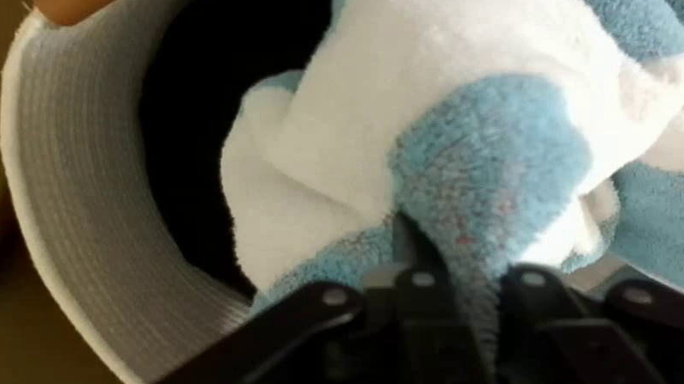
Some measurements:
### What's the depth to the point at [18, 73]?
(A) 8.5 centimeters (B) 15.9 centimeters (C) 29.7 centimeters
C

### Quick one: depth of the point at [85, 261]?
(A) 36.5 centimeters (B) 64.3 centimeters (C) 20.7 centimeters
A

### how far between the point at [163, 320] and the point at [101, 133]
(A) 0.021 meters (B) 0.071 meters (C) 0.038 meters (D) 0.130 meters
D

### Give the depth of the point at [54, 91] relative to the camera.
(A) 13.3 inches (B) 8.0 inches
A

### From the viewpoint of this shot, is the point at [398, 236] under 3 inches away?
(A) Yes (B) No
B

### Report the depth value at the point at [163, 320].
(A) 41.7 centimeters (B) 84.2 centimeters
A

